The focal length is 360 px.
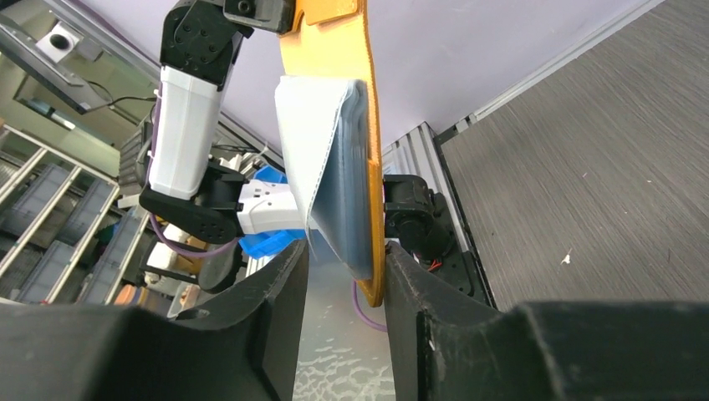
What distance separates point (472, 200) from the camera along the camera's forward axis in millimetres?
576

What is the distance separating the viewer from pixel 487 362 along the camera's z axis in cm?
4.6

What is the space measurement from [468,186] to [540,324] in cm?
59.4

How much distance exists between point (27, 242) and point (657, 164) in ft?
13.85

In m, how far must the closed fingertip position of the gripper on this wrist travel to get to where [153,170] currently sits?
0.35

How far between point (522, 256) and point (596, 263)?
0.08 m

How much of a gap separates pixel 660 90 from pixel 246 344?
1.969 feet

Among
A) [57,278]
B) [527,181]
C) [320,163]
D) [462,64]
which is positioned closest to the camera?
[320,163]

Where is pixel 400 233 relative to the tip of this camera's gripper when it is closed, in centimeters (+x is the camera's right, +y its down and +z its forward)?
(7.1, 2.0, 33.5)

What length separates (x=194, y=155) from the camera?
15.68 inches

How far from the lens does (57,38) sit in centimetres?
58.1

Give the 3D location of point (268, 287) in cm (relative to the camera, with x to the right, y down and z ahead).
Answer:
(-2.1, 2.1, 9.2)

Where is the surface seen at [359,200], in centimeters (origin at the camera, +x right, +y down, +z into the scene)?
(0.3, -0.1, 12.9)

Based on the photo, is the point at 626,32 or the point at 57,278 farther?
the point at 57,278

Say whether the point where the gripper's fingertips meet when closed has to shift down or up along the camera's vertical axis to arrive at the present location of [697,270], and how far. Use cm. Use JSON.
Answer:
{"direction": "down", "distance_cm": 4.5}

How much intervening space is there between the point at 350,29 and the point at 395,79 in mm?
610

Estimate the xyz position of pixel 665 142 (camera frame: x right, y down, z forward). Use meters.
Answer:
(0.374, -0.074, 0.423)

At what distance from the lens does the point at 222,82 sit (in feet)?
1.12

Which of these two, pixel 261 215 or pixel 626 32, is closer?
pixel 261 215

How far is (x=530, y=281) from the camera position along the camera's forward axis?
0.45m

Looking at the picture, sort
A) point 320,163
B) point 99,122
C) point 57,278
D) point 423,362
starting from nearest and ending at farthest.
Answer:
point 423,362 < point 320,163 < point 57,278 < point 99,122

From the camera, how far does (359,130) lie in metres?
0.13

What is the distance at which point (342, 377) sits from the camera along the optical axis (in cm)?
56.7

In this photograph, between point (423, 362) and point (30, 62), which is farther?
point (30, 62)

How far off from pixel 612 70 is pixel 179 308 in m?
3.32

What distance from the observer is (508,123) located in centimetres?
60.9

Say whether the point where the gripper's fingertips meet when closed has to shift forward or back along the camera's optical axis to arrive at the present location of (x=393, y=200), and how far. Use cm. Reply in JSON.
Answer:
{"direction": "forward", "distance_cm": 33.0}
